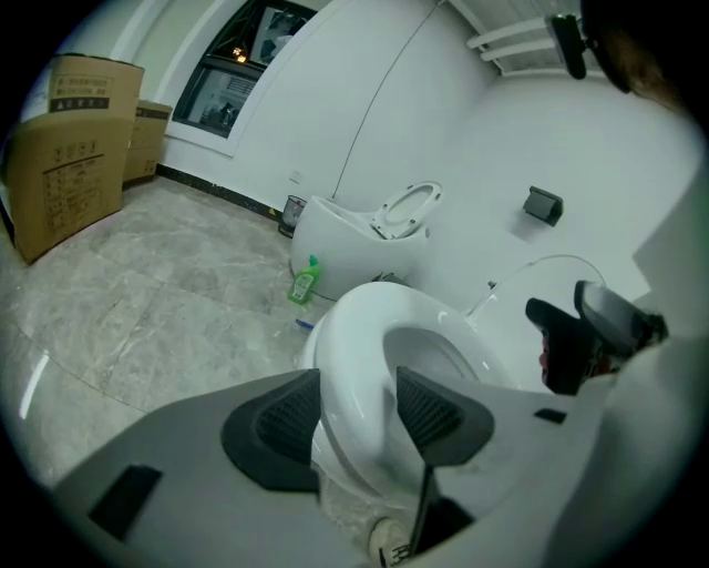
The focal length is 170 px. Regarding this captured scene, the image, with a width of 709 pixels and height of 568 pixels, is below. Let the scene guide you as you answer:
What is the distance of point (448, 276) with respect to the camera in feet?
3.03

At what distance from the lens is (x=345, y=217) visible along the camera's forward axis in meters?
0.96

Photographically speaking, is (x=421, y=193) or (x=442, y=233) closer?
(x=421, y=193)

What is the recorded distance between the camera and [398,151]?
1.18 m

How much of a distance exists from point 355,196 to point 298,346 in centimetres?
127.6

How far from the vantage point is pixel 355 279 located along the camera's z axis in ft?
2.61

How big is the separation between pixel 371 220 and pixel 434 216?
0.52m

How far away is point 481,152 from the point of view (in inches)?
34.45

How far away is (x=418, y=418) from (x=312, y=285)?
680 millimetres

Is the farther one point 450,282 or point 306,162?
point 306,162

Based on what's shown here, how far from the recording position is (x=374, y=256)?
0.74m

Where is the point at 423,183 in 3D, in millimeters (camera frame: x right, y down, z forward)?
(387, -582, 845)

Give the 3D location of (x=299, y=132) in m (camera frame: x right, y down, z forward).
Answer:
(-0.419, -1.114, 0.943)

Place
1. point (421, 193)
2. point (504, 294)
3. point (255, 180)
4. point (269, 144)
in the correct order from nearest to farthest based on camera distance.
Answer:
point (504, 294) < point (421, 193) < point (269, 144) < point (255, 180)

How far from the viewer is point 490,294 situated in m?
0.44

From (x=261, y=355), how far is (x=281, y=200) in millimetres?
1227

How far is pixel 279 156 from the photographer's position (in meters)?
1.02

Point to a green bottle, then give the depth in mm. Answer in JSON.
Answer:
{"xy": [301, 281], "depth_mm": 677}
